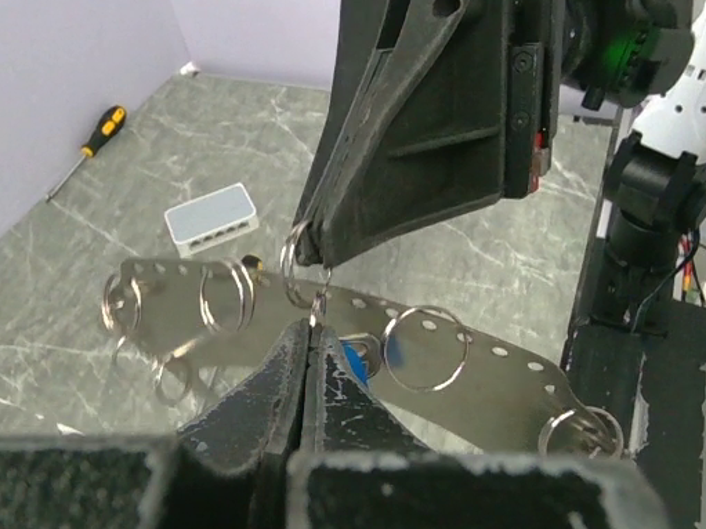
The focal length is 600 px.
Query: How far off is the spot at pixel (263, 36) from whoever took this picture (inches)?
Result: 37.6
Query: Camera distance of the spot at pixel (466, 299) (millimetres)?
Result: 616
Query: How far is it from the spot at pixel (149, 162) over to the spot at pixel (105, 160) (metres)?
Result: 0.073
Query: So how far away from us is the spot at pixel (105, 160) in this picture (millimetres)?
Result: 862
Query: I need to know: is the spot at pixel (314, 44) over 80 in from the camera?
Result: no
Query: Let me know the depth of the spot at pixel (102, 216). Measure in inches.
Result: 30.6
